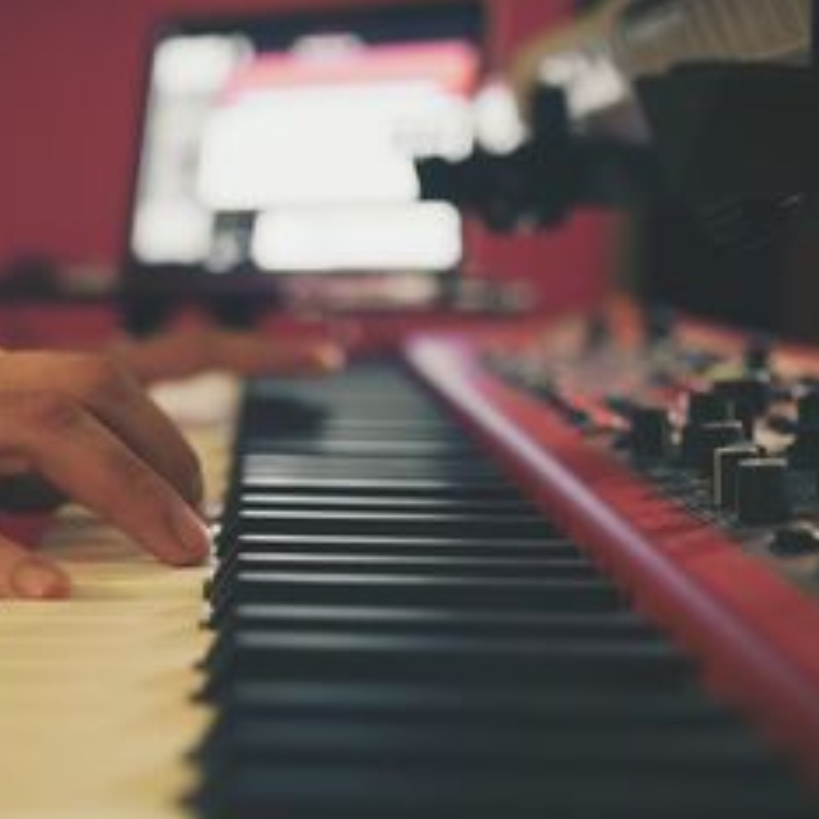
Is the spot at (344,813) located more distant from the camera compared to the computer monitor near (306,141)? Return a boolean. false
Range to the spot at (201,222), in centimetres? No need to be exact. roughly 200 centimetres
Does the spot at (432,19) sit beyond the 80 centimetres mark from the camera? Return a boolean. true
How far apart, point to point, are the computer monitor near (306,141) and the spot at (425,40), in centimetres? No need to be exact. roughly 13 centimetres
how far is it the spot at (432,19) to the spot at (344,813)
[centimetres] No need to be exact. roughly 149 centimetres
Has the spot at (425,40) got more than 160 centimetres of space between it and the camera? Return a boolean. true
